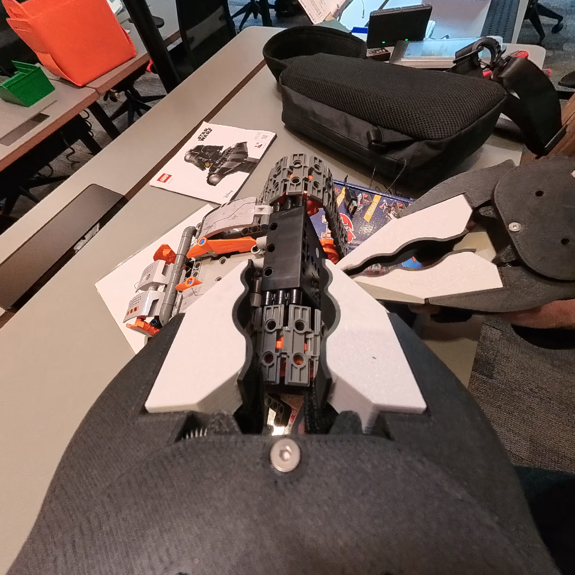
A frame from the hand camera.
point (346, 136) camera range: 37.0 cm
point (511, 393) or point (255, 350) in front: point (255, 350)
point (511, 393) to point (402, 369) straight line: 143.4 cm
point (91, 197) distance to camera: 45.9 cm
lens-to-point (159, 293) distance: 18.1 cm
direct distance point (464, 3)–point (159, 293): 179.3 cm
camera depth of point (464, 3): 107.8 cm
